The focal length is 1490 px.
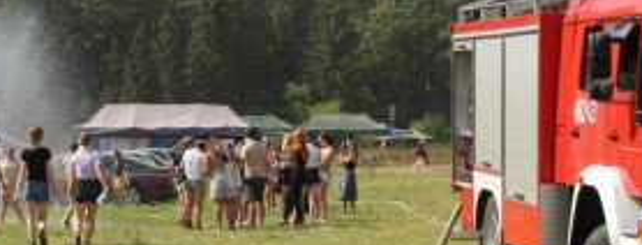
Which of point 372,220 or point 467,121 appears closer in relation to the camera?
point 467,121

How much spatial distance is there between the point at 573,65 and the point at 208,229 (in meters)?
13.4

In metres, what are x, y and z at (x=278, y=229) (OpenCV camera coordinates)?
(-0.73, 1.83, 25.36)

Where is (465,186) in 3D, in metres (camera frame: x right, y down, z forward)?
(1.55, 0.68, 16.11)

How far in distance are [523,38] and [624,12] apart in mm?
2038

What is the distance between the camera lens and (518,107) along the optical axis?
1374 centimetres

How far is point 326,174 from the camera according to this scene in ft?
96.2

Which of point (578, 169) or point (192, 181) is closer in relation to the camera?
point (578, 169)

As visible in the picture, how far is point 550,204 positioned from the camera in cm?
1322

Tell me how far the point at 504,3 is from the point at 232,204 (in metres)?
11.3

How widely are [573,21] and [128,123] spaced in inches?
2250

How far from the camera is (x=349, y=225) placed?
89.0 ft

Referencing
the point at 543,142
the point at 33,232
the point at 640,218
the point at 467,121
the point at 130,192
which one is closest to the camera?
the point at 640,218

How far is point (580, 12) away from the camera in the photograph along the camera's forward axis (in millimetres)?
12659

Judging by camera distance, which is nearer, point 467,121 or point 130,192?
point 467,121

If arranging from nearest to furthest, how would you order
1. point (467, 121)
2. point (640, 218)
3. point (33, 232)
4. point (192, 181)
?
1. point (640, 218)
2. point (467, 121)
3. point (33, 232)
4. point (192, 181)

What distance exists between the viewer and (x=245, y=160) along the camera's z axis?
83.5 ft

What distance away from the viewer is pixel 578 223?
12.4 m

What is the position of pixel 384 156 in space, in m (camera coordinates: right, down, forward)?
(3.37, 1.78, 79.52)

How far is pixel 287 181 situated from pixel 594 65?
50.0ft

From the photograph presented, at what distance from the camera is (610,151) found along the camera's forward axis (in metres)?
11.6

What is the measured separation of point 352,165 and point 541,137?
1853cm

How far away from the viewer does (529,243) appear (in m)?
13.5
